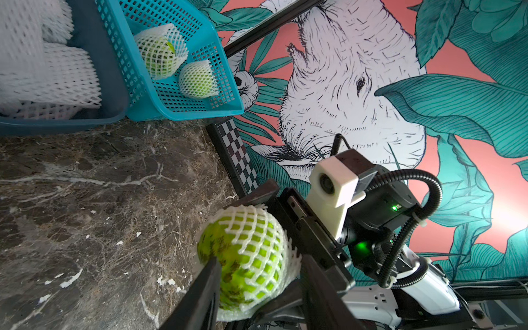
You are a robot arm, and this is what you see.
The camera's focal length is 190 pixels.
- left or right from the gripper to the yellow-green custard apple: Left.
- the yellow-green custard apple depth along approach from the jaw tips: 3 cm.
